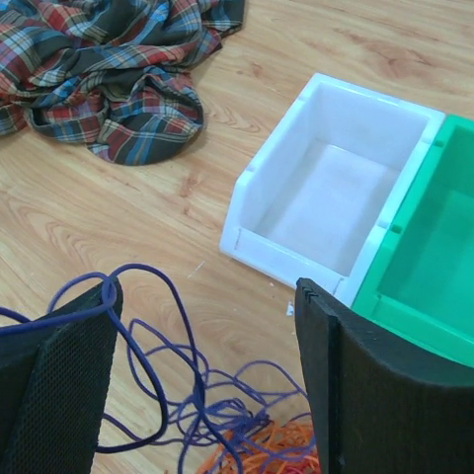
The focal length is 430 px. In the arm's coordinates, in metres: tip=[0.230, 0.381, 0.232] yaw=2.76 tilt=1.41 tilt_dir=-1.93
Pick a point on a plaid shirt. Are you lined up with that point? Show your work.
Plaid shirt: at (71, 68)
Spot straight below the gripper: (253, 402)
Offset right in the picture: about -0.180 m
Offset up in the picture: about 0.326 m
Picture right, in the arm's axes = (cos(yaw), sin(yaw)) = (cos(2.76), sin(2.76)) = (-0.928, 0.372)
Picture up, in the arm's axes = (-sin(yaw), cos(yaw)) = (-0.372, -0.928)
Move = offset right * picture right + offset up * picture up = -0.180 * (-0.928, 0.372) + 0.326 * (-0.372, -0.928) = (0.046, -0.369) m
Target = tip + move = (0.230, 0.381) + (0.046, -0.369) = (0.276, 0.012) m
Distance to move = sqrt(0.046^2 + (-0.369)^2) = 0.372 m
Lined up (within 0.02 m)? 0.372 >= 0.02, so no
